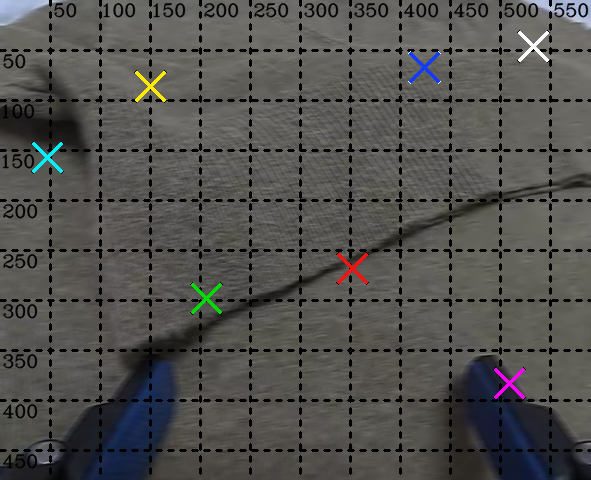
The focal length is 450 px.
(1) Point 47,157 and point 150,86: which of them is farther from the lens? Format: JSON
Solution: {"value": "point 150,86"}
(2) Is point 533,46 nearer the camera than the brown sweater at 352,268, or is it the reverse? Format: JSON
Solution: {"value": "brown sweater at 352,268"}
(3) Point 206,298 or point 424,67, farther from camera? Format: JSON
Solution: {"value": "point 424,67"}
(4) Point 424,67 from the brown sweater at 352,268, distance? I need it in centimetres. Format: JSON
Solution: {"value_cm": 8.7}
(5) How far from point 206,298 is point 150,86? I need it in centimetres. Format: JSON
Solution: {"value_cm": 9.5}
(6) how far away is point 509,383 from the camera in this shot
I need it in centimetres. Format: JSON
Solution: {"value_cm": 9.6}
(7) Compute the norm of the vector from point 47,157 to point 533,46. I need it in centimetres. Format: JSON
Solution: {"value_cm": 27.5}
